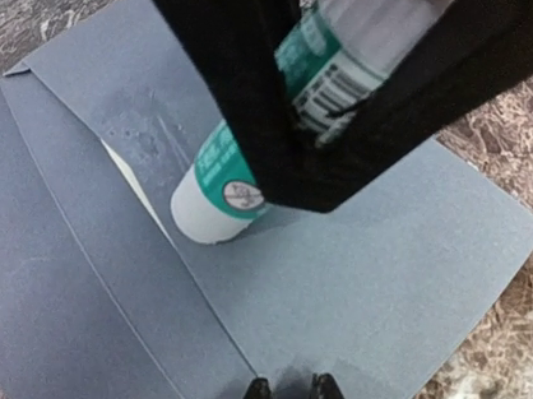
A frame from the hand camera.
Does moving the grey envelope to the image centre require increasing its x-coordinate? yes
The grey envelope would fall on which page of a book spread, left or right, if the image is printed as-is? left
